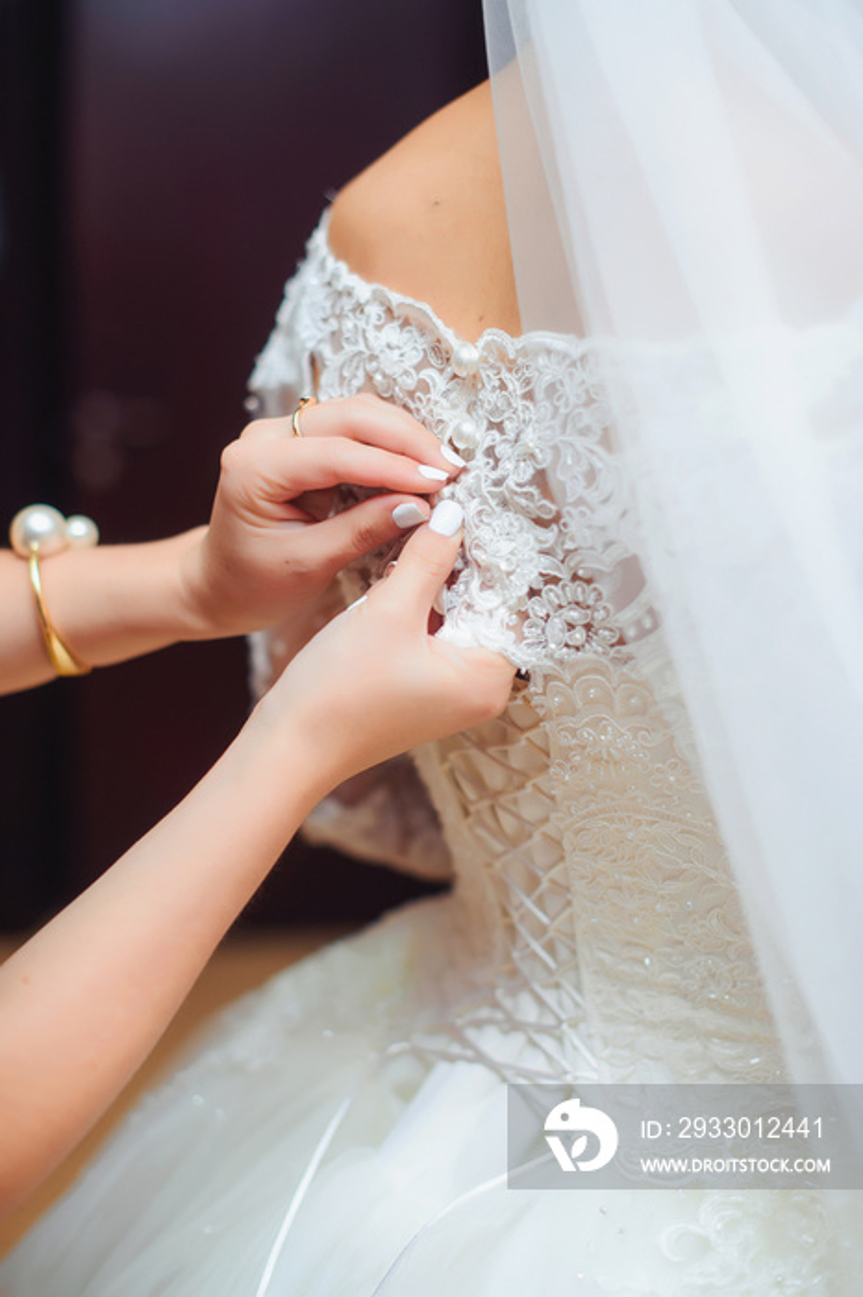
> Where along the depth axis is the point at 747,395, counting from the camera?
I'd estimate 41.5cm.
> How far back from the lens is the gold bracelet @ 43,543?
Around 59.5cm.
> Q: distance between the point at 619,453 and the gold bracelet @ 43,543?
Roughly 25.3cm.
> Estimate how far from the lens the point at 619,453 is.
About 43.0cm from the camera.
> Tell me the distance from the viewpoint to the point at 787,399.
41.4cm from the camera.
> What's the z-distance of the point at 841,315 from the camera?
Approximately 41.8cm.
